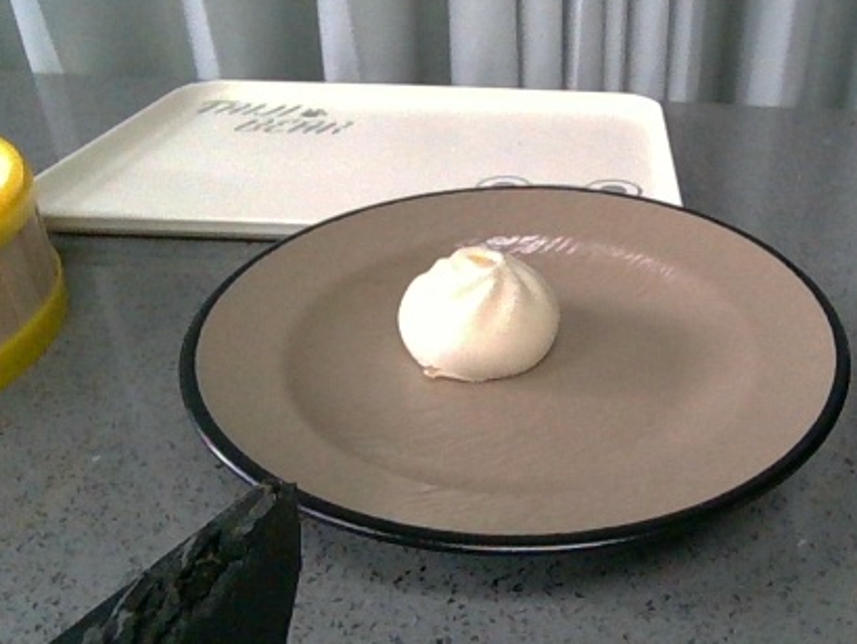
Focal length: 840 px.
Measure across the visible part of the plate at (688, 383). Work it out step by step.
Real size ≈ 21.3 cm
Edge pixels: (180, 370), (847, 370)
Size in the image = 847 - 180 = 667 px
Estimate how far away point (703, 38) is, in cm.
69.1
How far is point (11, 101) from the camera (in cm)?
69.3
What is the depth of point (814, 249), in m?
0.458
